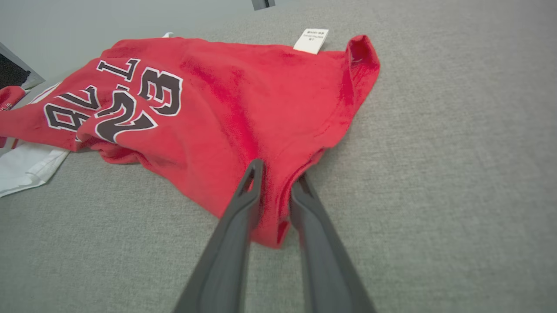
depth of the spot at pixel (67, 30)
(Unit: cm) A rough figure will do. Answer in JSON.
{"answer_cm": 68}
depth of the spot at pixel (375, 30)
(Unit: cm) A rough figure will do. Answer in JSON.
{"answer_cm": 21}
depth of the spot at pixel (448, 221)
(Unit: cm) A rough figure will do. Answer in JSON.
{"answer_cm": 11}
depth of the spot at pixel (189, 178)
(Unit: cm) A rough figure will do. Answer in JSON.
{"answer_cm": 15}
depth of the spot at pixel (238, 172)
(Unit: cm) A rough figure will do. Answer in JSON.
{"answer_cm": 14}
depth of the spot at pixel (119, 154)
(Unit: cm) A rough figure will do. Answer in JSON.
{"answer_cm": 19}
